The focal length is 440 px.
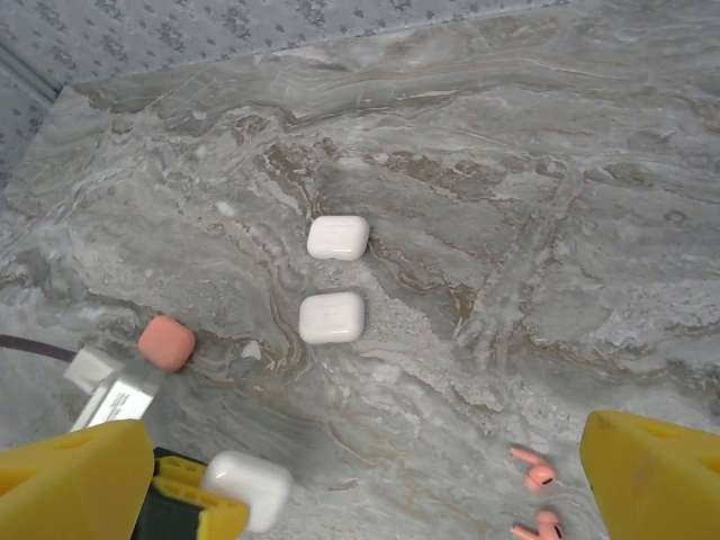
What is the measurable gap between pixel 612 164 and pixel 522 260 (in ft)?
0.385

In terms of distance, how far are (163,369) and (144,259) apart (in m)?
0.155

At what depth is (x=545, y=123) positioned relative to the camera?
0.417 meters

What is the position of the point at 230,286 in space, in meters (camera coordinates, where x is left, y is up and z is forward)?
(0.136, -0.016, 0.454)

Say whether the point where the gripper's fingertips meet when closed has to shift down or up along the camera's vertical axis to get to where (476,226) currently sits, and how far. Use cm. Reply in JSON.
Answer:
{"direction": "up", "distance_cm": 7.5}

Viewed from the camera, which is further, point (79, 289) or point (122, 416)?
point (79, 289)

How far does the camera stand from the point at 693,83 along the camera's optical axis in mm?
385

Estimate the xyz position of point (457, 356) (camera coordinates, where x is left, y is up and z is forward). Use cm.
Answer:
(-7.7, -6.9, 35.2)

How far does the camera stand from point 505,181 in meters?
0.404

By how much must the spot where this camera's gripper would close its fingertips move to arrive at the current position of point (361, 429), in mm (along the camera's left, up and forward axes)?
(1, -92, 258)

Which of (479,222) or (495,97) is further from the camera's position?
(495,97)

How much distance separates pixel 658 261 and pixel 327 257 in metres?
0.273

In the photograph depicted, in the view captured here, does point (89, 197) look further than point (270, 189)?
Yes

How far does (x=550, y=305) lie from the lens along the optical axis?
345mm

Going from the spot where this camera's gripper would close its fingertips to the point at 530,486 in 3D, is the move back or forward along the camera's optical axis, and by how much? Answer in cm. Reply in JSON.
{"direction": "forward", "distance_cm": 20.0}

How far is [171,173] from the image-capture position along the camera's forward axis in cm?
56.2

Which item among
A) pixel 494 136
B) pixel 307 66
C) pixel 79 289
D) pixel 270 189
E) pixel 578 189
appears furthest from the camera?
pixel 307 66

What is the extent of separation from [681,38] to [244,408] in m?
0.529

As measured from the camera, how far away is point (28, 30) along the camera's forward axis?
684 mm

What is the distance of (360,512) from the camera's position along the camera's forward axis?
0.326 metres

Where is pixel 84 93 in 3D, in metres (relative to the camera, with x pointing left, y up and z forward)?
(0.459, 0.293, 0.722)

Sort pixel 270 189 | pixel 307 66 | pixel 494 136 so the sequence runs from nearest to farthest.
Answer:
pixel 494 136 → pixel 270 189 → pixel 307 66

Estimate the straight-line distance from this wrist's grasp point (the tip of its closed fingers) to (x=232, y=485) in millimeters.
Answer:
229

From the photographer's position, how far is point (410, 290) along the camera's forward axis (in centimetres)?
38.8

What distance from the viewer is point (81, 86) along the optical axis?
2.425ft

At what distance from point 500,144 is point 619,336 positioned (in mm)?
206

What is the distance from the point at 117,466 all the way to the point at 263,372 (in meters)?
0.326
